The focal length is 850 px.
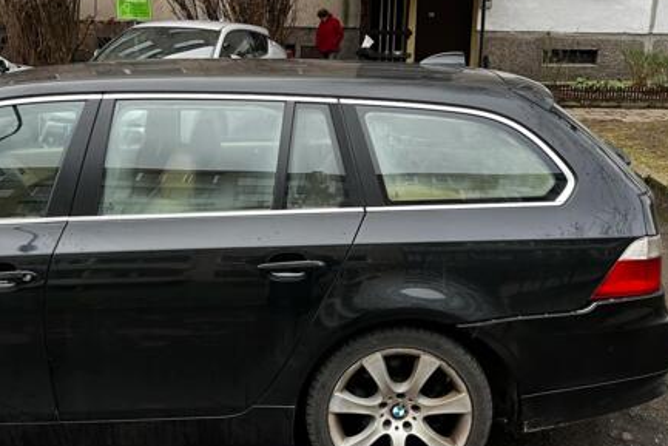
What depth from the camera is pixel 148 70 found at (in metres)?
3.48

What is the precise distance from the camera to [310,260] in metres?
2.99

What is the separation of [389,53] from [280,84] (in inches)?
588

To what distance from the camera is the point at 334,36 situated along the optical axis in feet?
53.2

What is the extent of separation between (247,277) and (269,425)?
579 mm

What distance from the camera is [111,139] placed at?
3138 mm

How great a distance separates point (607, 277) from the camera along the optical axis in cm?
311

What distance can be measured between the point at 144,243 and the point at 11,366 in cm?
65

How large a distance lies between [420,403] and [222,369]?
2.41ft

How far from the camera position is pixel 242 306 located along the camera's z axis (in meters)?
3.00

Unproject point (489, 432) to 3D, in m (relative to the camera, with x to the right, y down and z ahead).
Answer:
(0.63, 0.85, 3.45)

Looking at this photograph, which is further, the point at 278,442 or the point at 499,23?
the point at 499,23

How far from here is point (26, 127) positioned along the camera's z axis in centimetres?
318

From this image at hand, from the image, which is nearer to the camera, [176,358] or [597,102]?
[176,358]

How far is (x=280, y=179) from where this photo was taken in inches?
122

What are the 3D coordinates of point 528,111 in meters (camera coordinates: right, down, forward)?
(0.75, -0.43, 3.29)

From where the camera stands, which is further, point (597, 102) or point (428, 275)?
point (597, 102)

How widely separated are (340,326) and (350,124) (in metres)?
0.75

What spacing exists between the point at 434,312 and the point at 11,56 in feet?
45.0

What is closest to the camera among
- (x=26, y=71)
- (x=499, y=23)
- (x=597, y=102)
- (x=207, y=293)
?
(x=207, y=293)

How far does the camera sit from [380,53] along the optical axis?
57.7 ft

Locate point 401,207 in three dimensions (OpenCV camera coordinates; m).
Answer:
(0.25, -0.06, 3.11)

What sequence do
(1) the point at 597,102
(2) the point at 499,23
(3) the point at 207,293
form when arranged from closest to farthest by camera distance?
(3) the point at 207,293, (1) the point at 597,102, (2) the point at 499,23
